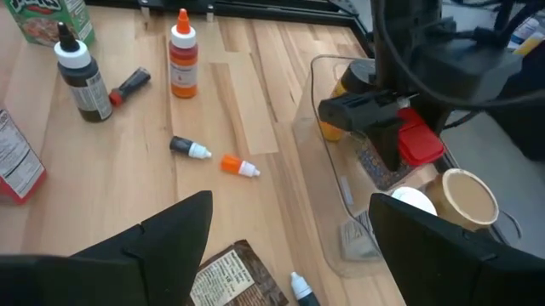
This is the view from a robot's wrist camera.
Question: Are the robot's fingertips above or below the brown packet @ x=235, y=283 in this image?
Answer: The robot's fingertips appear above the brown packet @ x=235, y=283 in the image.

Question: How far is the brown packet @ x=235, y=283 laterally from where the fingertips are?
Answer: Close to 4.6 centimeters left.

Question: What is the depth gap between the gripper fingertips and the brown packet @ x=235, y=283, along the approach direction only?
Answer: 11.7 centimeters from the fingertips.

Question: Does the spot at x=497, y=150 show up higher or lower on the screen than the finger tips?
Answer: The spot at x=497, y=150 is higher in the photo.

